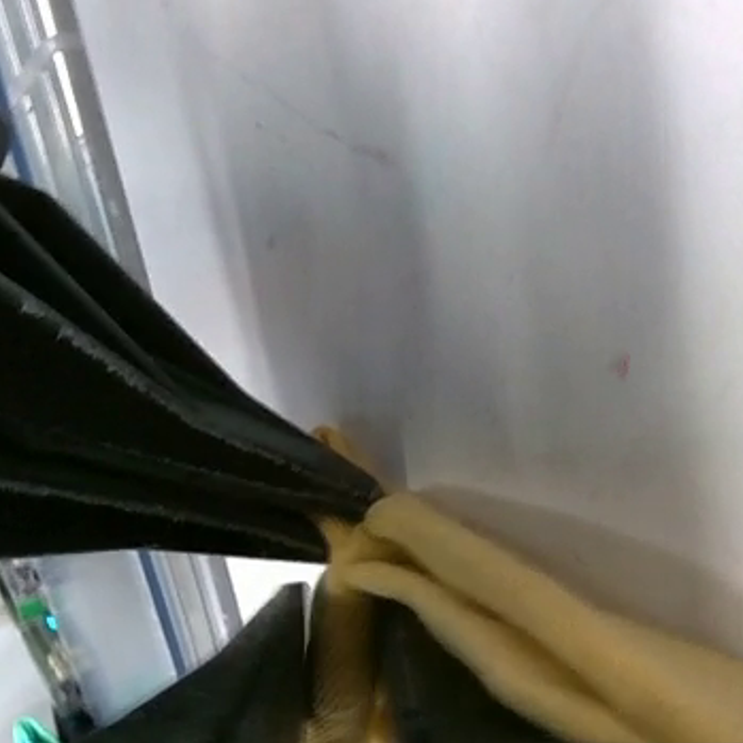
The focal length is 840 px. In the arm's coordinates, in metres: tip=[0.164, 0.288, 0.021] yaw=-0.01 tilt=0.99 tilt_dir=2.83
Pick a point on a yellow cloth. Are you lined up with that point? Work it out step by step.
Yellow cloth: pixel (597, 675)
Where the gripper would land, going straight down: (393, 581)
Offset right in the image: about 0.052 m
Offset up in the image: about 0.026 m (measured parallel to the ground, though from here the point appears below the landing spot)
Image right, in the arm's axes = (cos(yaw), sin(yaw)) = (cos(-0.01), sin(-0.01)) = (1.000, -0.010)
Image up, in the arm's axes = (-sin(yaw), cos(yaw)) = (0.010, 1.000)
Move = offset right * image right + offset up * image up = 0.052 * (1.000, -0.010) + 0.026 * (0.010, 1.000) = (0.052, 0.025) m
Goal = tip + move = (0.164, 0.288) + (0.052, 0.025) = (0.216, 0.313) m
Length of the move = sqrt(0.052^2 + 0.025^2) = 0.058 m
Lined up (within 0.02 m)? 0.058 >= 0.02, so no
